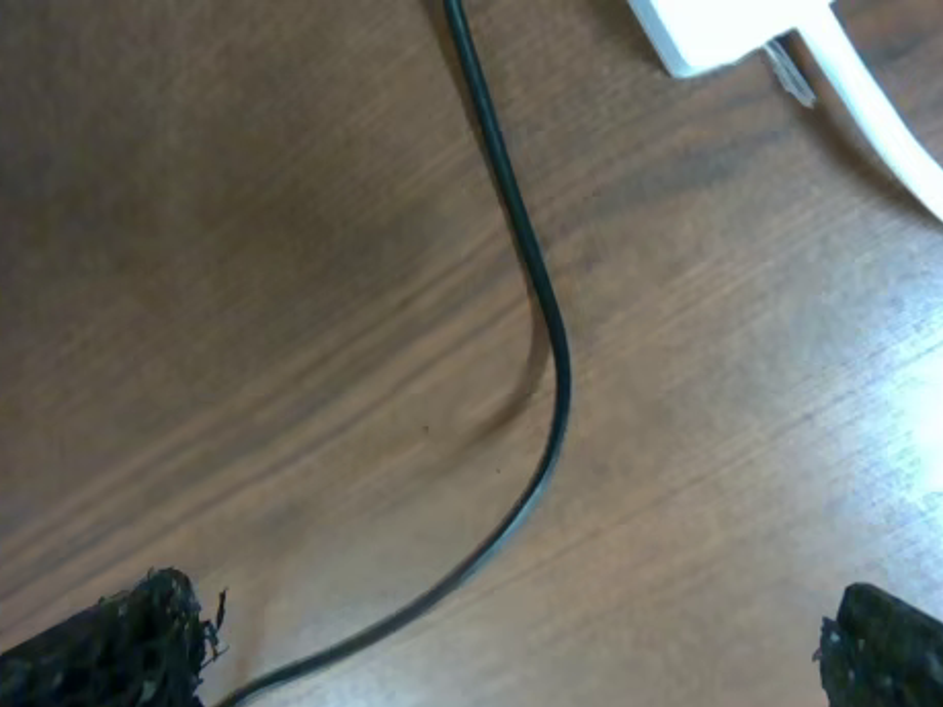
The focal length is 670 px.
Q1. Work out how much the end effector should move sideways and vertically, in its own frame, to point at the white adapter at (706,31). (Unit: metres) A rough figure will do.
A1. 0.04 m to the right, then 0.08 m up

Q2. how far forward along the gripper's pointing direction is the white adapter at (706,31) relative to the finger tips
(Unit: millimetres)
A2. 95 mm

